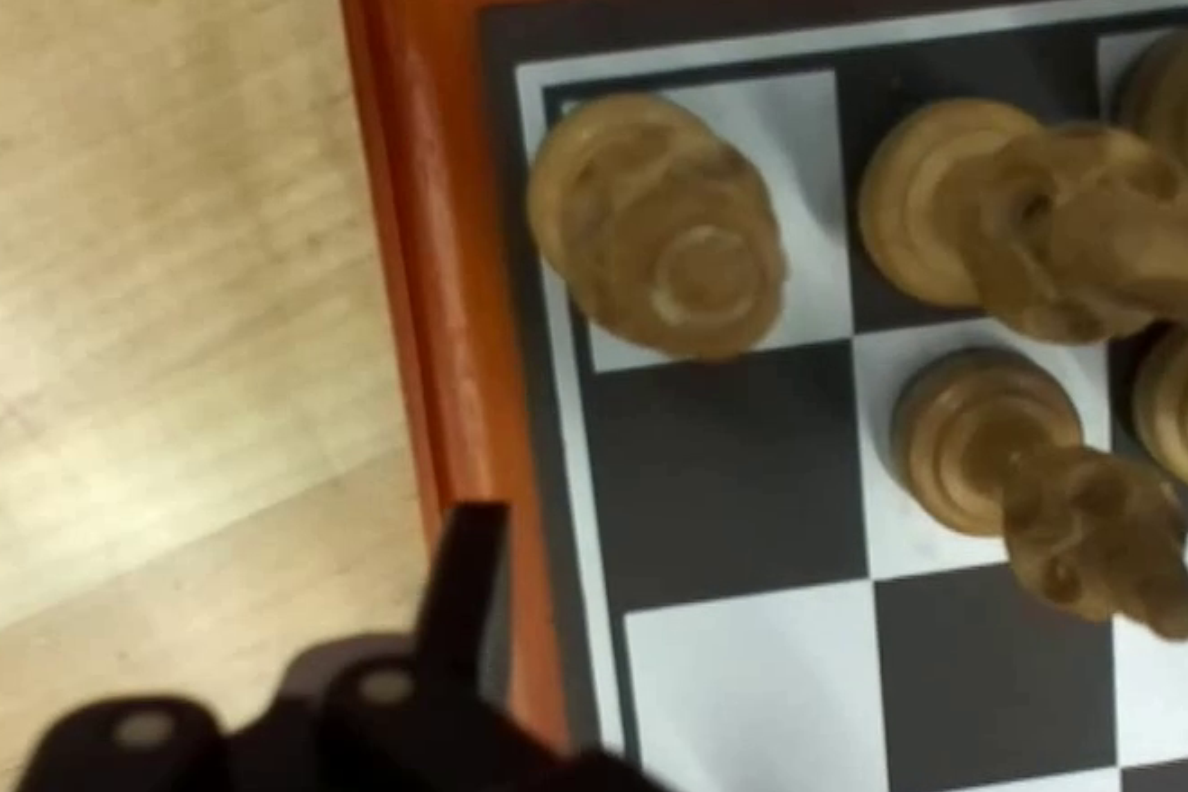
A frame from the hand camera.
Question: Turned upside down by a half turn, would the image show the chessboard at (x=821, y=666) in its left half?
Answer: yes

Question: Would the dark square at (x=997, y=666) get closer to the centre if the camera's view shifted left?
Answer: no

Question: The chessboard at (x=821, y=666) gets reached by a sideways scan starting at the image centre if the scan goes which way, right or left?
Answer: right

